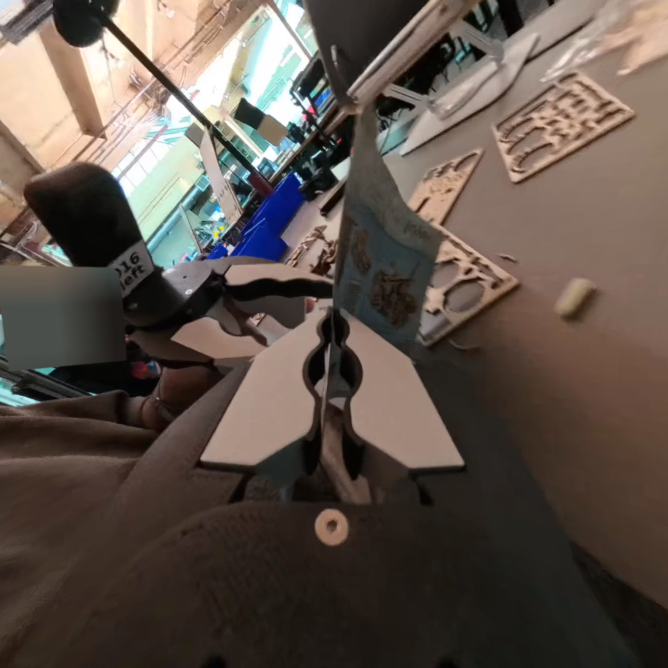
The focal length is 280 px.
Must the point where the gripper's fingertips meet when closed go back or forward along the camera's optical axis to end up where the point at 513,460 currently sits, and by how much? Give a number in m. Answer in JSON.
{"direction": "back", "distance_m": 0.087}

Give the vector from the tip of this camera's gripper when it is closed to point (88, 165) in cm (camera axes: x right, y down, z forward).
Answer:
(-13.8, -8.0, 0.4)

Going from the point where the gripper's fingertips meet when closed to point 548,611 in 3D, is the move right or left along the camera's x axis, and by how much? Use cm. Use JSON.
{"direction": "right", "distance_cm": 3.1}

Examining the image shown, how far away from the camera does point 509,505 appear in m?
0.057

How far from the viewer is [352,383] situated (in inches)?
4.02

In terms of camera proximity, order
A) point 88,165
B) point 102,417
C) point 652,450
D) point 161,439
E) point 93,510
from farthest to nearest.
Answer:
point 102,417
point 93,510
point 88,165
point 652,450
point 161,439

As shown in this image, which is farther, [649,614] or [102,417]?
[102,417]

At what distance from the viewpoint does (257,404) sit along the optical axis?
0.260 ft

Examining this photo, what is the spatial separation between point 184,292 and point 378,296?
143 mm

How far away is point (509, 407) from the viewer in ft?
0.586

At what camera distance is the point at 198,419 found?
0.074 meters

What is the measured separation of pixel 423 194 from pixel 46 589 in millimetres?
529

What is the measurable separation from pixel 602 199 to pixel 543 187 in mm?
61

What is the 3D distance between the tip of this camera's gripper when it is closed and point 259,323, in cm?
49.9

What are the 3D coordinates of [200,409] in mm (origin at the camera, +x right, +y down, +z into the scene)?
(-37, 21, 77)

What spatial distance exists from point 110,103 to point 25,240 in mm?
2817

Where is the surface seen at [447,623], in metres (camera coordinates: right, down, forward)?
(0.016, 0.041, 0.040)

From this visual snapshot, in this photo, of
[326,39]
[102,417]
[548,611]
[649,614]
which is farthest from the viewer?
[326,39]

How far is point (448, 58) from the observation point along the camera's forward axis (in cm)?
198.9

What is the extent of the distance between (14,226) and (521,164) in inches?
287.40

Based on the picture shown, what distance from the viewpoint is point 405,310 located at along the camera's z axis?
0.530 feet

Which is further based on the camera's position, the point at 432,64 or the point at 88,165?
the point at 432,64

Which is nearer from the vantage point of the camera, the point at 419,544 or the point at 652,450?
the point at 419,544

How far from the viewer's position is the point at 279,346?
0.103 metres

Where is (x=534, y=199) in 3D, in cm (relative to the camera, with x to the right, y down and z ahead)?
(18.7, -12.5, 26.2)

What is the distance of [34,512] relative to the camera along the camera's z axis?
18.5 cm

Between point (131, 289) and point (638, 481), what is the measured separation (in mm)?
316
